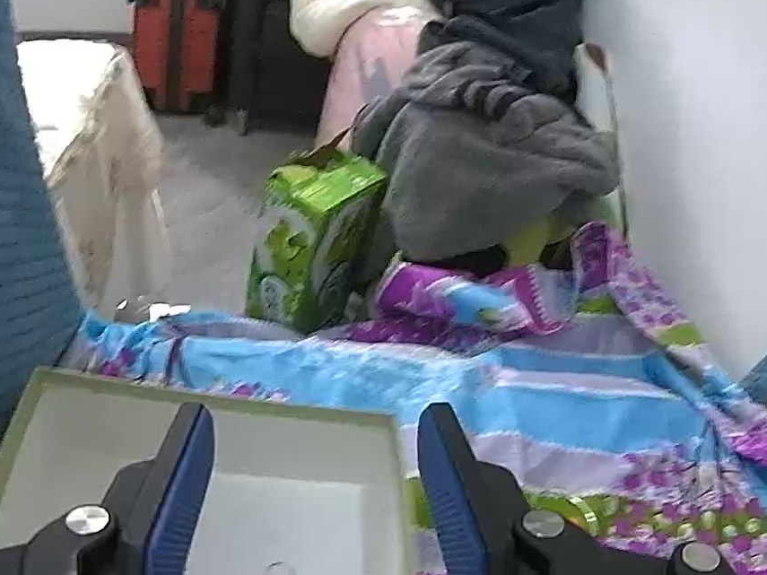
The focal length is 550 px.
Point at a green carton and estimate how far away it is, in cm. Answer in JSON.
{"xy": [322, 198], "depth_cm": 80.8}
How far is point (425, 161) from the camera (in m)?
0.78
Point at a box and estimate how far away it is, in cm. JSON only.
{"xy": [308, 485], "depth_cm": 40.7}
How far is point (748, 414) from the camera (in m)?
0.47
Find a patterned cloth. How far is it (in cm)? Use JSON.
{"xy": [612, 413], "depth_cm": 50.5}
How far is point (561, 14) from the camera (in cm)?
80.4
